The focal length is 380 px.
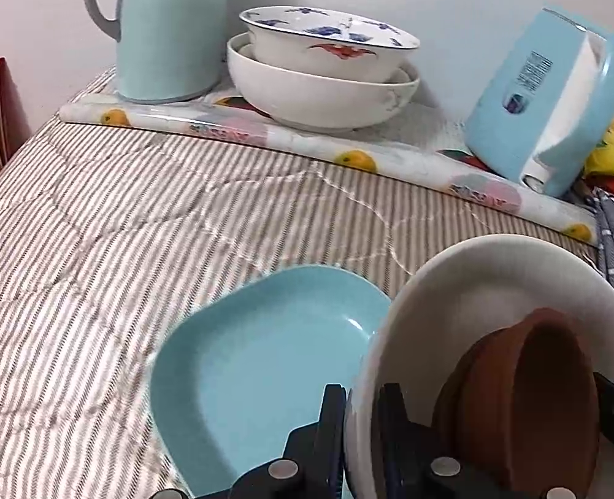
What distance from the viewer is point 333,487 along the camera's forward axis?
2.75 inches

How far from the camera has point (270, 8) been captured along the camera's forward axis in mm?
364

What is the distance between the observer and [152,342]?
21.7 centimetres

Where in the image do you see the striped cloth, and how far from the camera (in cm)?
(61, 253), 24.9 cm

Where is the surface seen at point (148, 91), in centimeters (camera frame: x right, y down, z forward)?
(-17.7, -17.6, 36.3)

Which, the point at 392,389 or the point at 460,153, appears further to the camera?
the point at 460,153

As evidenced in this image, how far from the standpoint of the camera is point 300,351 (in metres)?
0.21

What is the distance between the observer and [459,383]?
100 millimetres

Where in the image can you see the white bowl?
(496, 272)

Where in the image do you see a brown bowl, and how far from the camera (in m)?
(527,401), 0.109 m

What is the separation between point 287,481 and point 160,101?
40.5cm

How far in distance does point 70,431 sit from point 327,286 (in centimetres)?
18.0

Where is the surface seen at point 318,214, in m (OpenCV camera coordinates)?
(0.008, -0.028, 0.302)

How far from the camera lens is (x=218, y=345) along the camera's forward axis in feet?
0.67

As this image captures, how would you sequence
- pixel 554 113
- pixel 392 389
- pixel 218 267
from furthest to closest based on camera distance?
pixel 554 113 > pixel 218 267 > pixel 392 389

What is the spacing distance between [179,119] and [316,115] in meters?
0.13

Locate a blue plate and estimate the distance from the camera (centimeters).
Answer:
[257,364], 20.3 centimeters

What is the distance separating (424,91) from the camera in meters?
0.46

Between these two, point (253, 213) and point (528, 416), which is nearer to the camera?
point (528, 416)

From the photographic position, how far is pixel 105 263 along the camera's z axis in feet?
0.81

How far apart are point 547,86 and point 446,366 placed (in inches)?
12.81
